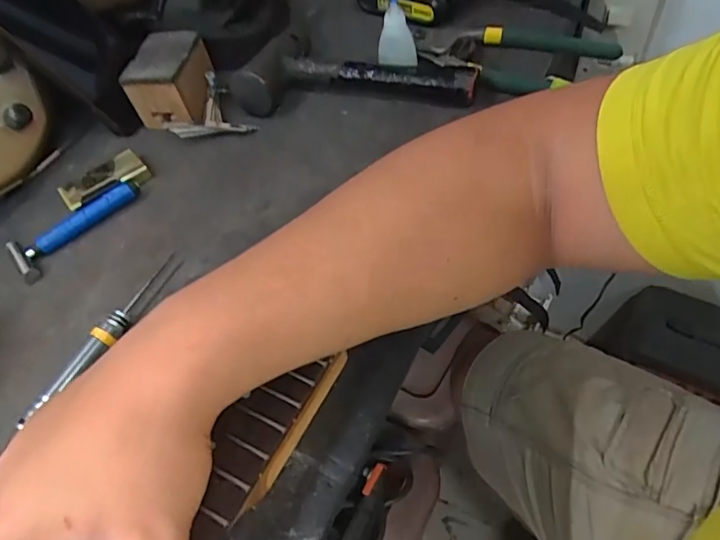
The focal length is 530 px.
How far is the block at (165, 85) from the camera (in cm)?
47.7
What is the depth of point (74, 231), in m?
0.411
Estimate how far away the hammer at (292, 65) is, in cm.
48.4
